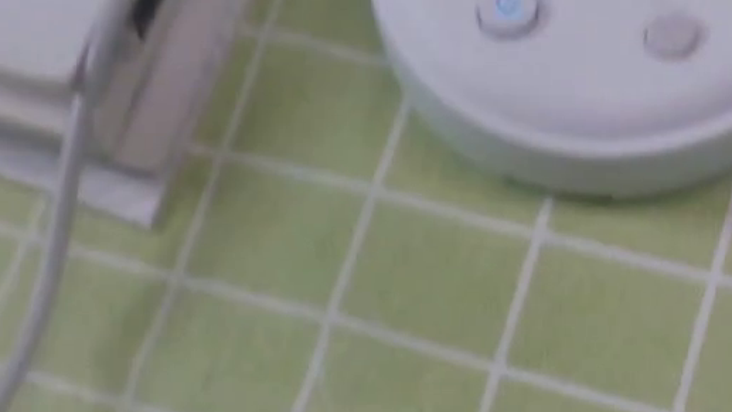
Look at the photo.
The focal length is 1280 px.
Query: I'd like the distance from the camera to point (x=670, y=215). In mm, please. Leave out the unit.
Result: 350
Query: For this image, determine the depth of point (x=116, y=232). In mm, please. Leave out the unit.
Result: 373
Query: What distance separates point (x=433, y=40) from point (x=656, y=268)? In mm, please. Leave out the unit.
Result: 85
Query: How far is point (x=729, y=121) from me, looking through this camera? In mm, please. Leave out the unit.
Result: 330
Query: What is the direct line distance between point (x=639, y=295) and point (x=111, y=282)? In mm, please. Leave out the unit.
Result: 148
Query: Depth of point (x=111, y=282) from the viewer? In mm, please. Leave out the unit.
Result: 367
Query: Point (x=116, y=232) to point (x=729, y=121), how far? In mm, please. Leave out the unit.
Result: 172
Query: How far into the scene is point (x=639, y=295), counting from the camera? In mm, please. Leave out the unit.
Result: 343
